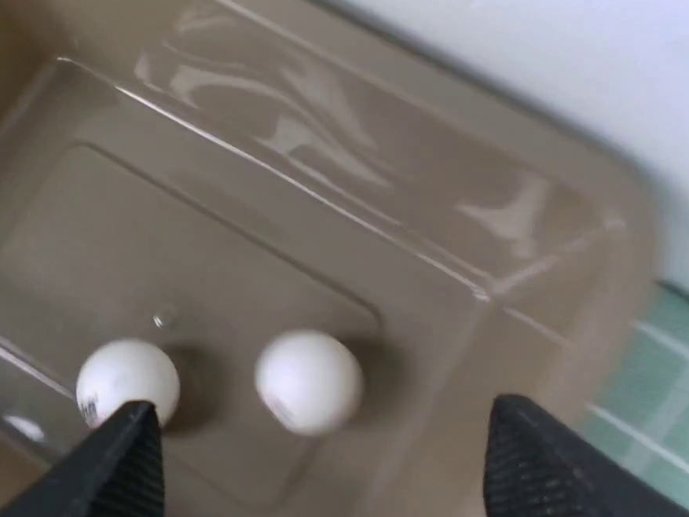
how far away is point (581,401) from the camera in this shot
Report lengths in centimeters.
20.9 cm

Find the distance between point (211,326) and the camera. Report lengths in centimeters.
30.1 cm

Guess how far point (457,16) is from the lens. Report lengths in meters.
0.224 m

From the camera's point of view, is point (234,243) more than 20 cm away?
yes

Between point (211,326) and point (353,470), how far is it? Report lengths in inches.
3.3 in

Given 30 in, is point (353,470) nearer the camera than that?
yes

